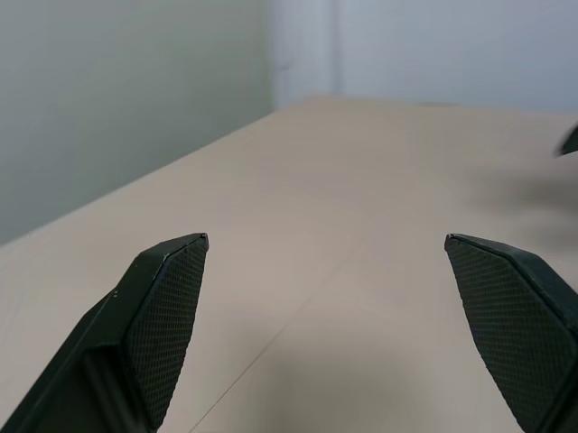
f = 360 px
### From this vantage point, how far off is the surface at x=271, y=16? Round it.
approximately 89 cm

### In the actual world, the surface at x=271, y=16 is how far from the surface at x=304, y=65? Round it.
approximately 14 cm

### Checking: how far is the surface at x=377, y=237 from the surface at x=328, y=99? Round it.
approximately 59 cm

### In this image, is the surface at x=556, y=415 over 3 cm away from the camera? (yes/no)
yes

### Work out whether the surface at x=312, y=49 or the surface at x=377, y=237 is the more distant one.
the surface at x=312, y=49

